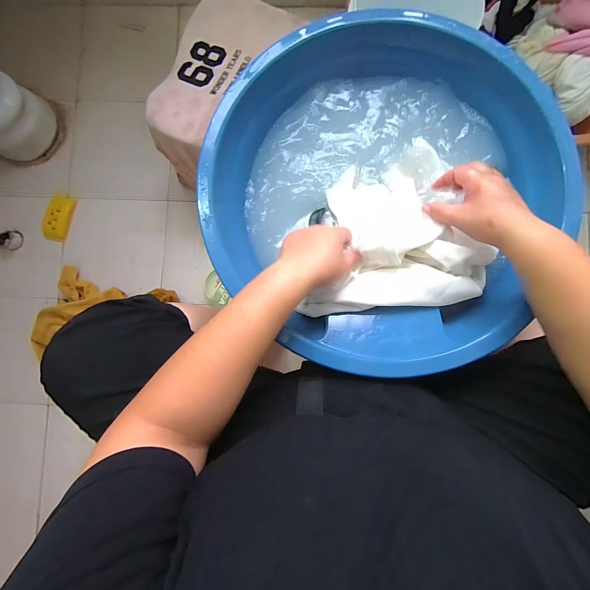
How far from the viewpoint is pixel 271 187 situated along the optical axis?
16.81 inches

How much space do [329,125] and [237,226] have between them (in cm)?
21.9

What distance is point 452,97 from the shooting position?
0.416 metres

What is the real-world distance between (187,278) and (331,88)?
1.939 ft

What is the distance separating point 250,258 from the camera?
0.403 metres

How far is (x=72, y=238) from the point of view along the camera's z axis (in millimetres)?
789

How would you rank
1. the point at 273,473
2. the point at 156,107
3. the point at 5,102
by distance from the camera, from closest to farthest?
the point at 273,473 → the point at 156,107 → the point at 5,102

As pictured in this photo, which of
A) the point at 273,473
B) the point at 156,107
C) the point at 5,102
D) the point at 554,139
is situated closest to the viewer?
the point at 273,473

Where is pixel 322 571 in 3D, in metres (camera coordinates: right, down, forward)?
(0.020, 0.201, 0.196)

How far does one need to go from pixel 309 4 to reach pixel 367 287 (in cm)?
100.8

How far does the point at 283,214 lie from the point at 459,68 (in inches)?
13.03

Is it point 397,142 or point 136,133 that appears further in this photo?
point 136,133

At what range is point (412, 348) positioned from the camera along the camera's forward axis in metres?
0.338

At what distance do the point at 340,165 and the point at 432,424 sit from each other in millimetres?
374

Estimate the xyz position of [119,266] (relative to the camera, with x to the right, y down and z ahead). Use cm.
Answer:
(-51.6, -8.4, 79.1)

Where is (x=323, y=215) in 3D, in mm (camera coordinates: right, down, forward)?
(45, -124, 418)

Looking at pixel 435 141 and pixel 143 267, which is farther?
pixel 143 267

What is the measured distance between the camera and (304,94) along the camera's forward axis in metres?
0.429

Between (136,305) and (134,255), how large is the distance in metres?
0.455

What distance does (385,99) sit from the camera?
0.426 meters

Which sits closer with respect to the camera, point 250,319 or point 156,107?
point 250,319

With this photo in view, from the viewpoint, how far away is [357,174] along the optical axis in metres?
0.421

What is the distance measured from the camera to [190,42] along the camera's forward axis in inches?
23.36
